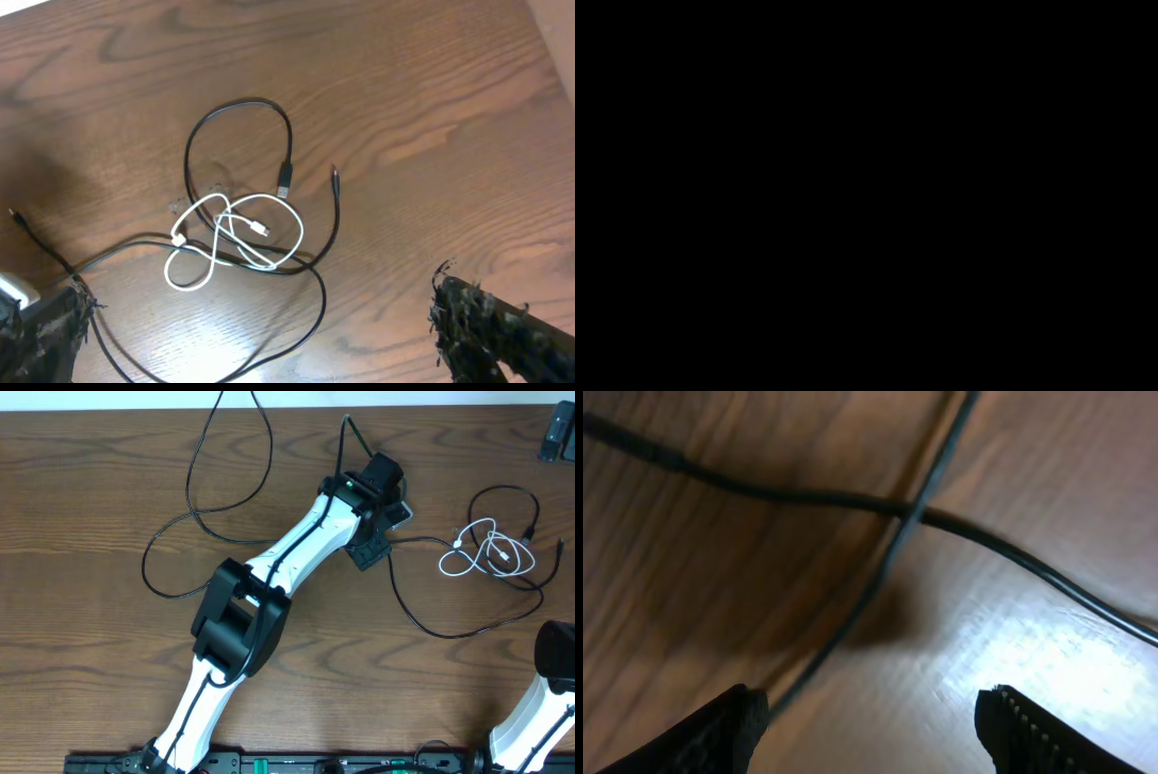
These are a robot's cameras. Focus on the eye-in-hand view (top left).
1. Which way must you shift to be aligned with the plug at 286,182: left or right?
right
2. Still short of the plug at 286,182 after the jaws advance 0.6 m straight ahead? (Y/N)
N
